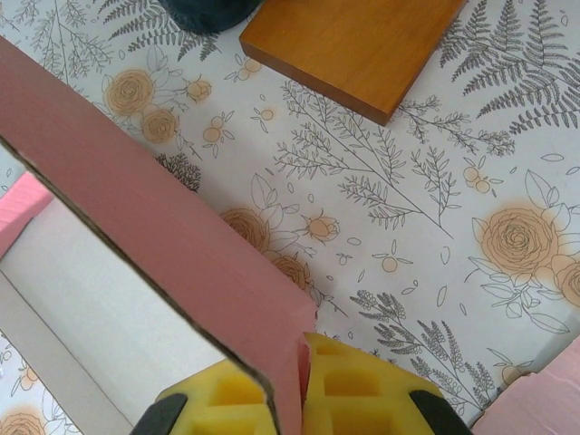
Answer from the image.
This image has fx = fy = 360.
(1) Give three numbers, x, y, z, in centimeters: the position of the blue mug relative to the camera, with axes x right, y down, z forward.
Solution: (-6.7, -14.4, 25.4)
